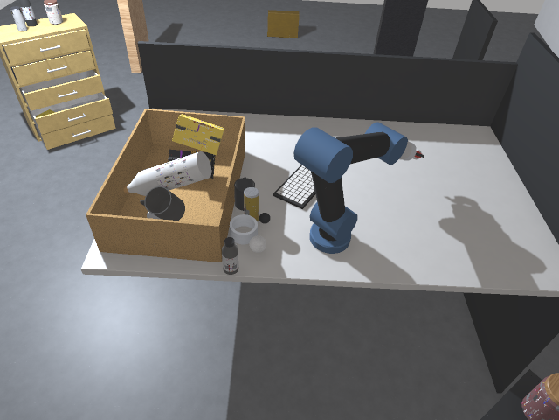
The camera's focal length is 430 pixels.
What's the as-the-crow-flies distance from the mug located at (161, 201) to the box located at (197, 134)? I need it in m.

0.29 m.

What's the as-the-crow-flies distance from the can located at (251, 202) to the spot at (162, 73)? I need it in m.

0.85 m.

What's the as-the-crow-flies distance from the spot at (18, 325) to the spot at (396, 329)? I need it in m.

1.77 m.

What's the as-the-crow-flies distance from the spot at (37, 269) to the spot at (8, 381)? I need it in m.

0.60 m.

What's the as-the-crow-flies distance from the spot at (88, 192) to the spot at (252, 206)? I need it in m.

1.63 m.

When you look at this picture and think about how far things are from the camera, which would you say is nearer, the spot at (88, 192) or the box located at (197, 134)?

The box located at (197, 134).

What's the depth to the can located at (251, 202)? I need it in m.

1.46 m.

